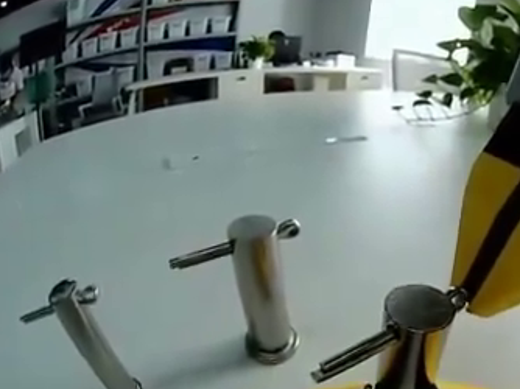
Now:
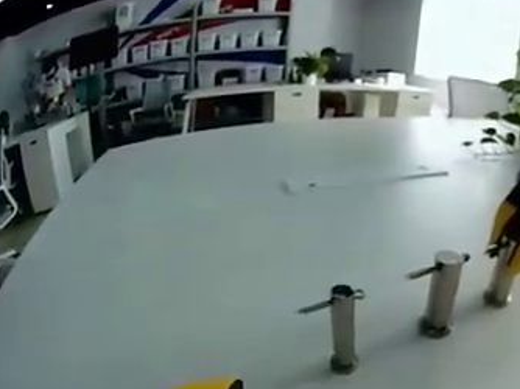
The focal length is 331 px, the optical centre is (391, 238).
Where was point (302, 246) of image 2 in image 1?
[148, 228]
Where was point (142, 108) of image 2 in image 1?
[91, 103]
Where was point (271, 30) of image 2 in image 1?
[221, 16]
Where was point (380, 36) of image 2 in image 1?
[331, 19]
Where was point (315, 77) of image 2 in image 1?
[261, 61]
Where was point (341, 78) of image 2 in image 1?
[289, 62]
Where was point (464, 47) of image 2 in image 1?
[416, 27]
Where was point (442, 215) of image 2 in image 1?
[341, 181]
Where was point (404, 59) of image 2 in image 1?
[354, 42]
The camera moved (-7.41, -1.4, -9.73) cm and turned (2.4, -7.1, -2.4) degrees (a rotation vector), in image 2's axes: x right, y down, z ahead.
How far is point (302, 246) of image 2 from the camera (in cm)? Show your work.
Match in image 1: (148, 228)
Lens distortion: too large to triangulate
Depth by eye: about 32.9 cm
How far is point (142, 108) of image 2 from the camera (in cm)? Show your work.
Match in image 1: (91, 103)
Lens distortion: too large to triangulate
Depth by eye: about 324.4 cm
